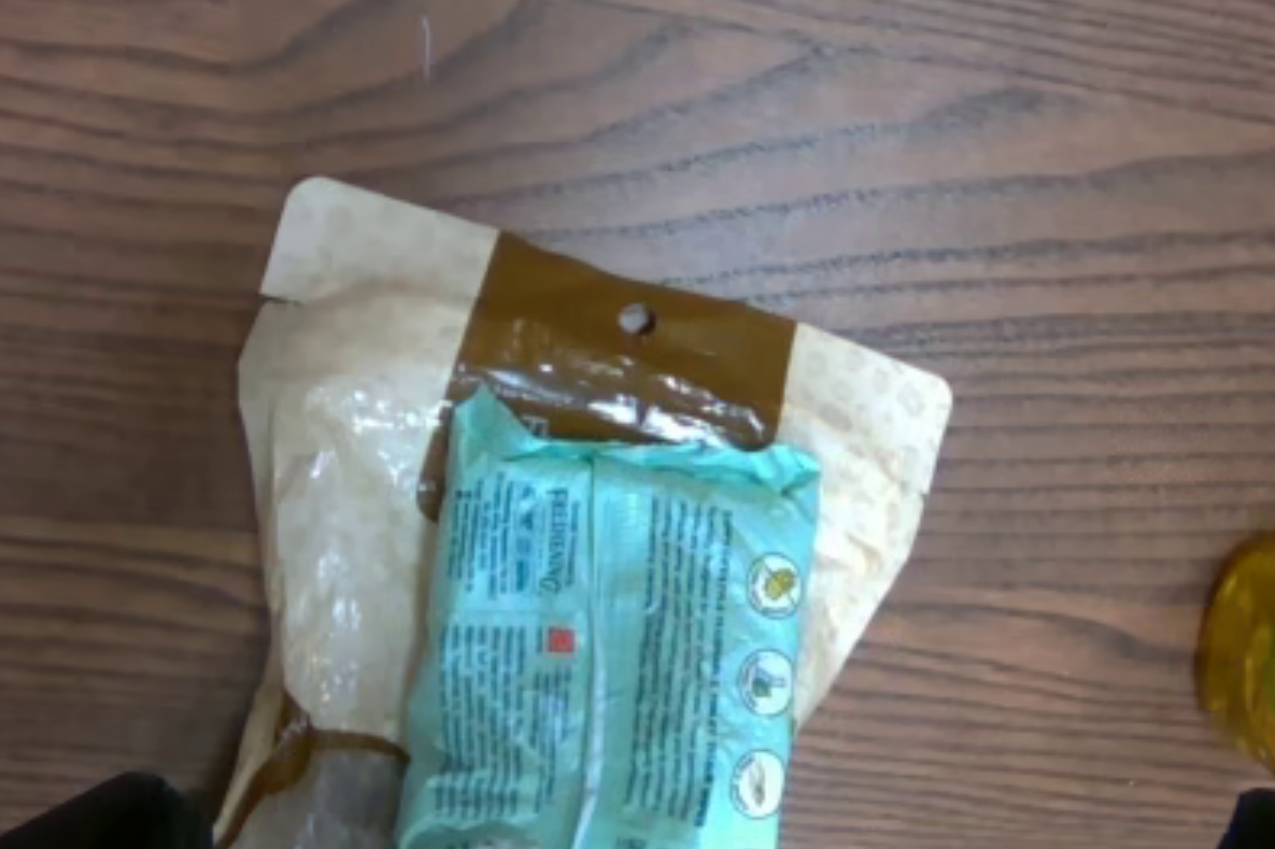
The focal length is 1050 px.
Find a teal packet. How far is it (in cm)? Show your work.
Location: (618, 582)
Opposite edges: (406, 715), (784, 761)
Size in the image = √((784 - 406)² + (761 - 715)²) = 381 px
True size ≈ 7.3 cm
Depth = focal length · true size / size in the image = 1050 · 7.3 / 381 = 20.1 cm
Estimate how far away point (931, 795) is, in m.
0.266
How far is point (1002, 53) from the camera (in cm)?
24.1
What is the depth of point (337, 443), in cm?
20.8
